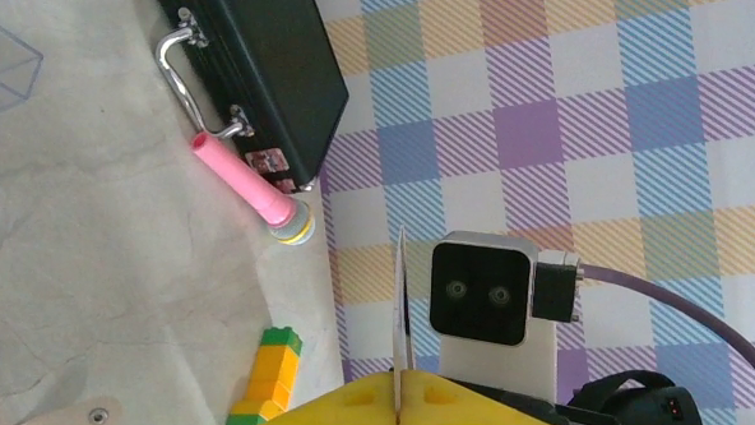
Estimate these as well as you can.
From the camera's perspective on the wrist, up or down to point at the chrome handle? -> up
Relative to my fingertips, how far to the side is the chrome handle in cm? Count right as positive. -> -17.5
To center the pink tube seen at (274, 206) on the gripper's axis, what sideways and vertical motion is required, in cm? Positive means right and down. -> [-12.3, 15.3]
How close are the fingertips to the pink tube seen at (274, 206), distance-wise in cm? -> 45.0
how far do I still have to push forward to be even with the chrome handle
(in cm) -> 38.4
